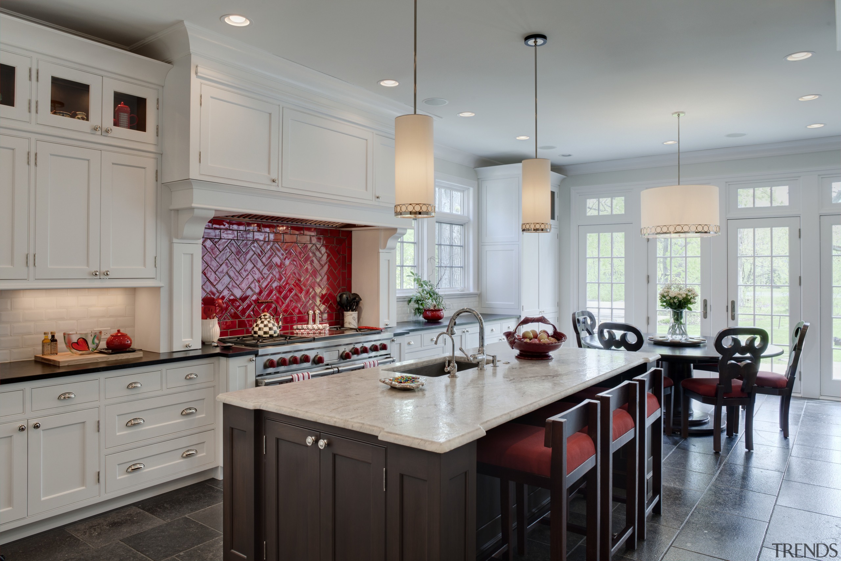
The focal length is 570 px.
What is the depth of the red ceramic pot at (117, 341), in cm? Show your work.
Opposite edges: (106, 340), (132, 340)
Physical span ≈ 16.0 cm
Span in pixels = 132 - 106 = 26 px
Distance from the camera = focal length · physical span / span in pixels = 570 · 16.0 / 26 = 350.8 cm
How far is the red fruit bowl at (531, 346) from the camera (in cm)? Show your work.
Opposite edges: (505, 337), (567, 337)
Physical span ≈ 37.4 cm
Span in pixels = 567 - 505 = 62 px
Distance from the camera = focal length · physical span / span in pixels = 570 · 37.4 / 62 = 343.8 cm
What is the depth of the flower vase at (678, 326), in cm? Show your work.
Opposite edges: (677, 309), (677, 340)
Physical span ≈ 28.3 cm
Span in pixels = 340 - 309 = 31 px
Distance from the camera = focal length · physical span / span in pixels = 570 · 28.3 / 31 = 520.4 cm
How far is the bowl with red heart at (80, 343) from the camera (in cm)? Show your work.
Opposite edges: (64, 340), (101, 338)
Physical span ≈ 22.2 cm
Span in pixels = √((101 - 64)² + (340 - 338)²) = 37 px
Distance from the camera = focal length · physical span / span in pixels = 570 · 22.2 / 37 = 342.0 cm
